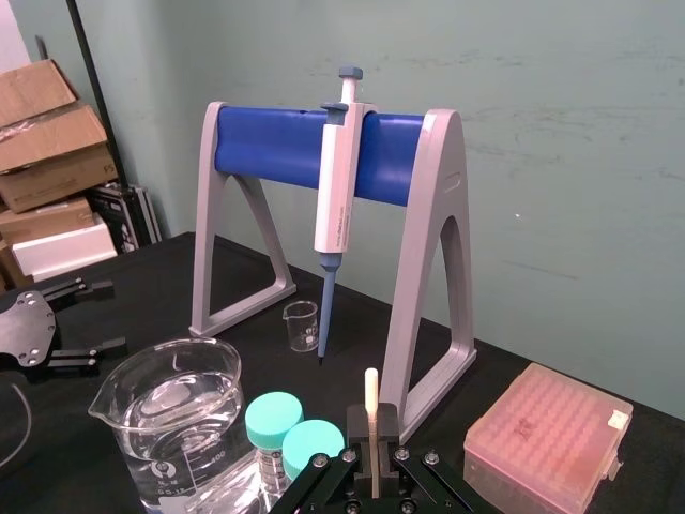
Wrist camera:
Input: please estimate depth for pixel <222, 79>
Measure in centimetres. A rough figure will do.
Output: 110 centimetres
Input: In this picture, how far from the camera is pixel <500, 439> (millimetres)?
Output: 308 millimetres
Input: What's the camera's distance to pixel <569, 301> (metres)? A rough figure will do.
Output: 0.69 metres
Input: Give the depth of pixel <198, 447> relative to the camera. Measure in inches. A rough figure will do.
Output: 11 inches
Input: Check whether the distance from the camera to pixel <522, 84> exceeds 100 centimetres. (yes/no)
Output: no
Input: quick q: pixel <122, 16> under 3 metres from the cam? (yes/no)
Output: yes
